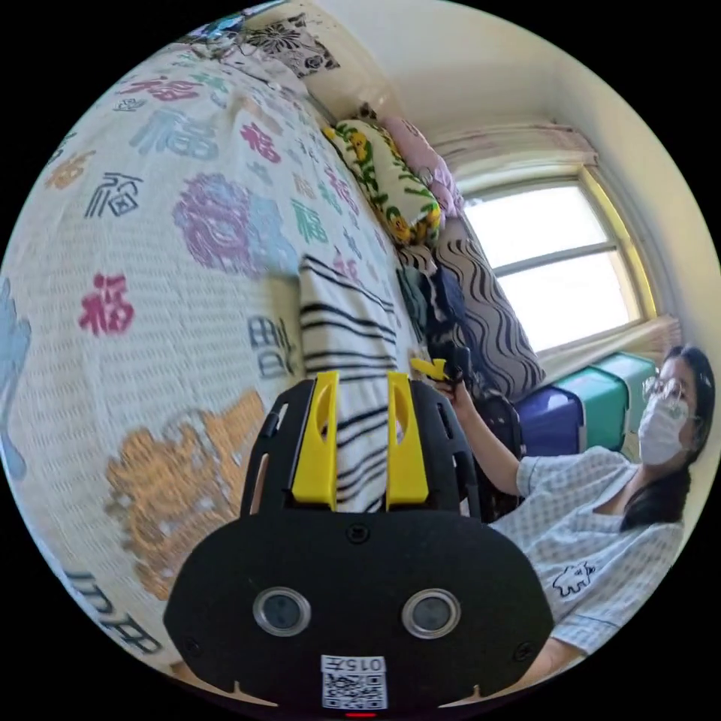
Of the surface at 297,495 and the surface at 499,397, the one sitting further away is the surface at 499,397.
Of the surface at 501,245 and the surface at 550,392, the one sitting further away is the surface at 501,245.
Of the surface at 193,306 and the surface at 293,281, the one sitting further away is the surface at 293,281.
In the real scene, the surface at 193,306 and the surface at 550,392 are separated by 135 centimetres, point to point.
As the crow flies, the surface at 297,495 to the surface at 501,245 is 189 centimetres.
